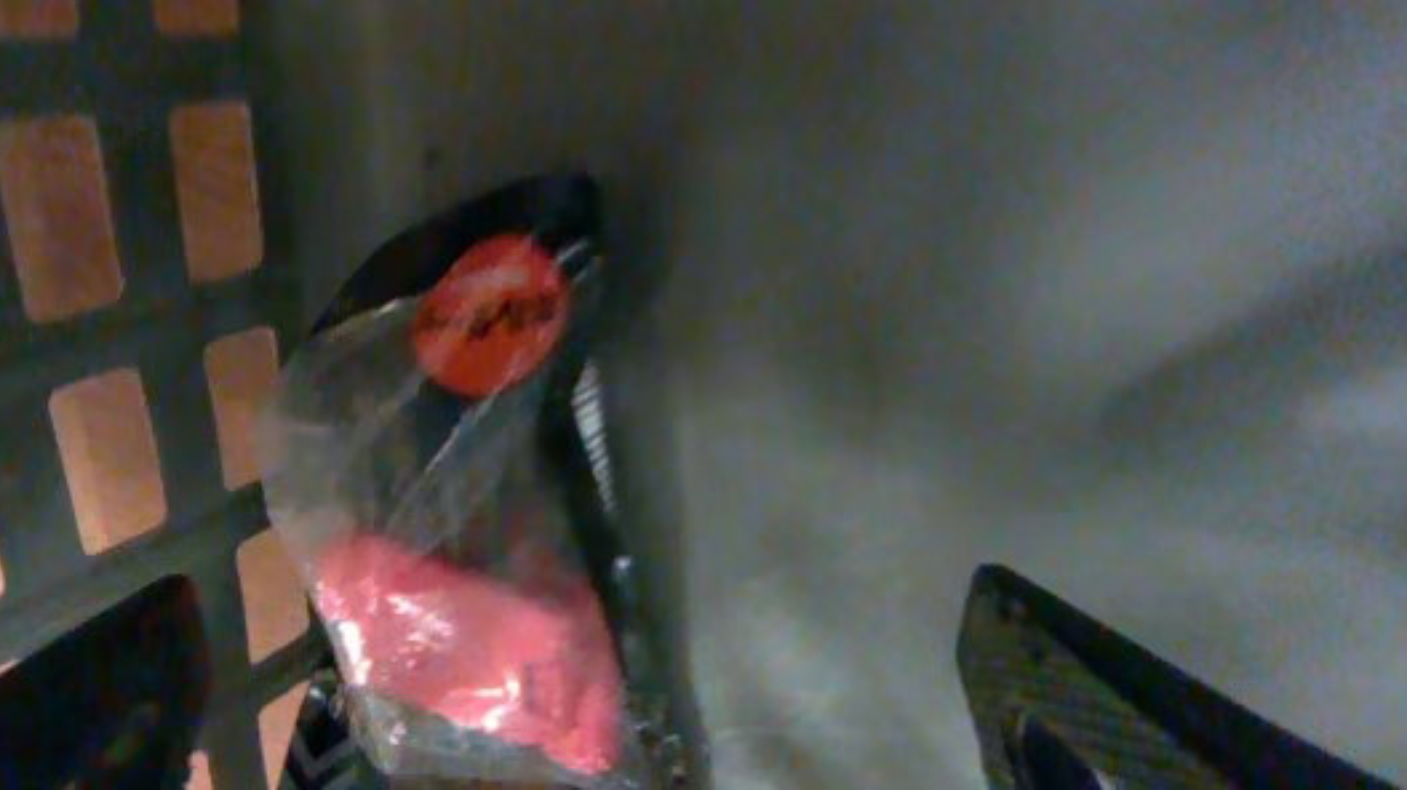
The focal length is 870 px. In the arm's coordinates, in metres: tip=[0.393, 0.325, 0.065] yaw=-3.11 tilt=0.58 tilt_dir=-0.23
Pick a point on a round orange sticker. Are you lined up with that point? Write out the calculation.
Round orange sticker: pixel (489, 321)
Where the gripper would land: (727, 472)
Error right in the picture ≈ -0.021 m
Error up in the picture ≈ 0.026 m
Picture right, in the arm's axes = (cos(yaw), sin(yaw)) = (cos(-3.11), sin(-3.11)) = (-1.000, -0.032)
Picture up, in the arm's axes = (-sin(yaw), cos(yaw)) = (0.032, -1.000)
Move = error right × picture right + error up × picture up = -0.021 × (-1.000, -0.032) + 0.026 × (0.032, -1.000) = (0.022, -0.025) m
Target = tip + move = (0.393, 0.325) + (0.022, -0.025) = (0.415, 0.300) m
Length of the move = √(0.022² + (-0.025)²) = 0.033 m
Lined up (within 0.02 m)? 0.033 ≥ 0.02, so no
